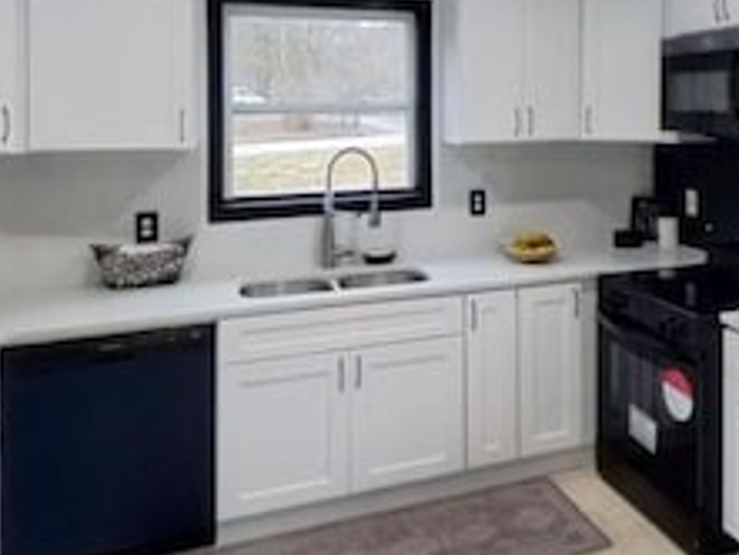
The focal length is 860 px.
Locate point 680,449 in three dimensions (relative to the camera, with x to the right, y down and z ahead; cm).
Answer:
(115, 64, 305)

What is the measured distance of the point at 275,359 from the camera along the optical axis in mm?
3412

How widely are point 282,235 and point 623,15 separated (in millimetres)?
1836

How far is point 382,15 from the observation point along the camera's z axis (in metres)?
4.00

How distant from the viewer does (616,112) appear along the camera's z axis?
12.5 feet

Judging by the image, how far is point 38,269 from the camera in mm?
3777

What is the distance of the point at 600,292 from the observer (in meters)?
3.62

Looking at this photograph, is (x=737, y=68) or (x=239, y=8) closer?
(x=737, y=68)

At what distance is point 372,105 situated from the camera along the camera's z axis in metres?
4.07

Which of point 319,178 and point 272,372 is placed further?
point 319,178

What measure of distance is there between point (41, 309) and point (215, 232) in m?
0.73

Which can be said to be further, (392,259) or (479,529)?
(392,259)

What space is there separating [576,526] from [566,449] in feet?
1.61

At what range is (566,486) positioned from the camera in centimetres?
372

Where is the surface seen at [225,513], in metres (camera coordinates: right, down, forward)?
(-0.47, 0.85, 3.47)

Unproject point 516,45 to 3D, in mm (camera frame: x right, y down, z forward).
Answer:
(683, -1060, 3803)

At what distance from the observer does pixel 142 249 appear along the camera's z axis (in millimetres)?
3775

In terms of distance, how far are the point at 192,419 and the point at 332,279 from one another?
2.87 feet

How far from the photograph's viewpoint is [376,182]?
410 cm

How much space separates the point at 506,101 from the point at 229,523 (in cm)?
205

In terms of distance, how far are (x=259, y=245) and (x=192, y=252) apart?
0.88ft
